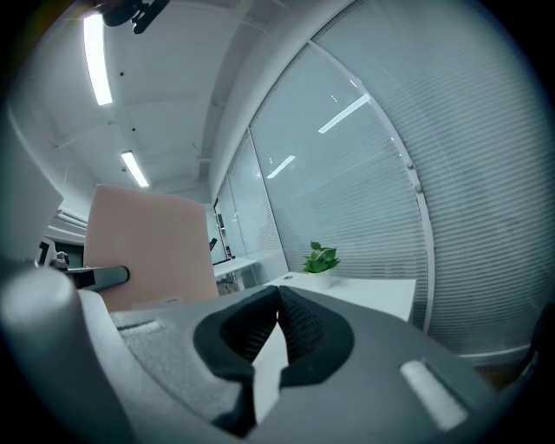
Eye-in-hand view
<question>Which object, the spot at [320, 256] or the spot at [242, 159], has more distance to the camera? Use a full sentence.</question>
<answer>Given the spot at [320, 256] and the spot at [242, 159], the farther one from the lens is the spot at [242, 159].</answer>
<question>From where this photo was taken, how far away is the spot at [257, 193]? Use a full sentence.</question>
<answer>In this image, the depth of the spot at [257, 193] is roughly 148 centimeters.</answer>
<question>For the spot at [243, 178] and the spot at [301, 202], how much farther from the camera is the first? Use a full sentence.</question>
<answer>Compared with the spot at [301, 202], the spot at [243, 178] is farther from the lens by 77 centimeters.</answer>
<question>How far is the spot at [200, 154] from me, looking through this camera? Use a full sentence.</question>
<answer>The camera is separated from the spot at [200, 154] by 288 centimeters.</answer>
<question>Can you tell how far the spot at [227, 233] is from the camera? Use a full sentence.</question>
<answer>Measured from the camera, the spot at [227, 233] is 298 centimeters away.</answer>
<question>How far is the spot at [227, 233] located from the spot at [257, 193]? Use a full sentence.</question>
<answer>distance from the spot at [227, 233] to the spot at [257, 193] is roughly 189 centimeters</answer>
